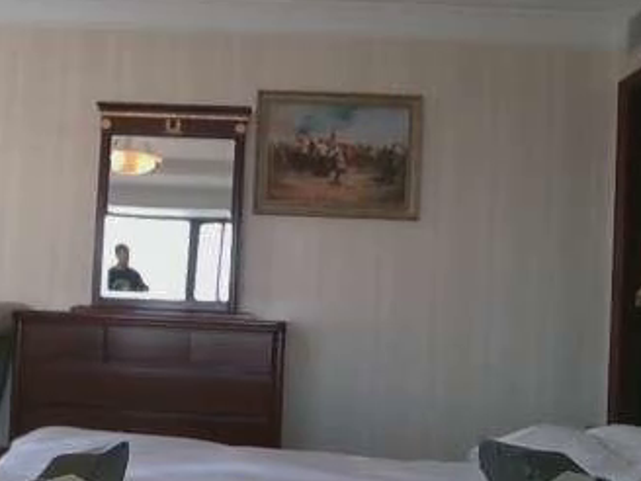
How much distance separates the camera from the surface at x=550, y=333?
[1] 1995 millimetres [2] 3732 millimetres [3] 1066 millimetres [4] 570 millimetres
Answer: [2] 3732 millimetres
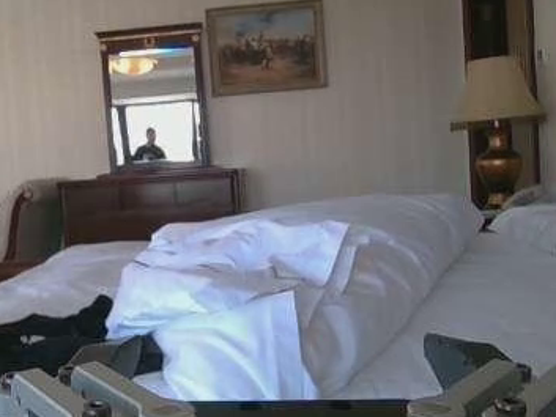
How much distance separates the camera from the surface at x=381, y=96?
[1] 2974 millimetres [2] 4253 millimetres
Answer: [2] 4253 millimetres
